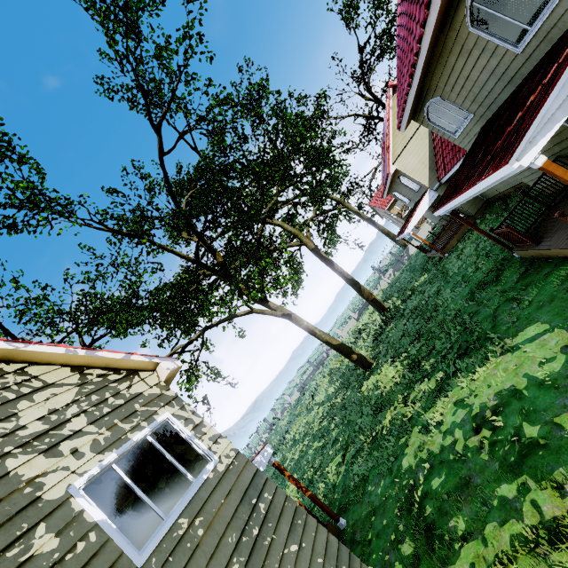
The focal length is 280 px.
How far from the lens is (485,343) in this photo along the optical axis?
8203mm

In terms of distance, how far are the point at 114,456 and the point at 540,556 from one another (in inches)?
242

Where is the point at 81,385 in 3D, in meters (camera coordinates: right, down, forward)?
(-3.68, 1.84, 5.15)

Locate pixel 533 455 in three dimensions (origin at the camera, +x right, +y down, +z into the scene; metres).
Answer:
(4.16, 2.86, 4.73)

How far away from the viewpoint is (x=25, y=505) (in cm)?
345

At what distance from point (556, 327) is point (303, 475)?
1392cm

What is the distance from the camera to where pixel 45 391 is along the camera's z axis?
15.4 feet

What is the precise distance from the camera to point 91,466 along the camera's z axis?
4.19 meters

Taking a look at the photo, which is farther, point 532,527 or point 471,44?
point 471,44

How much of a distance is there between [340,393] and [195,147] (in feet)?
73.0

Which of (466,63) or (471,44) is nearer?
(471,44)

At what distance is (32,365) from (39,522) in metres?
2.56

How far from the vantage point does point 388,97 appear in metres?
18.6

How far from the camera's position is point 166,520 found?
4.17 metres

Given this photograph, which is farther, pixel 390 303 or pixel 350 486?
pixel 390 303

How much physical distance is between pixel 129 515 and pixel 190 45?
15.2 meters

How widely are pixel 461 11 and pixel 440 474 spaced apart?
34.8 feet

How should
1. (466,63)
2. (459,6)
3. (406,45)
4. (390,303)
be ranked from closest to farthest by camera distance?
(459,6)
(466,63)
(406,45)
(390,303)

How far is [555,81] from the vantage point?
462cm

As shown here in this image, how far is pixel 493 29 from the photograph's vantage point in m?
6.61

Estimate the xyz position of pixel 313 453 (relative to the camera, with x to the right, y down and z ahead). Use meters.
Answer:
(1.70, 9.73, 16.27)

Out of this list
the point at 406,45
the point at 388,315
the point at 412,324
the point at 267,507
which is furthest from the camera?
the point at 388,315

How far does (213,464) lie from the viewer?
5.30 meters
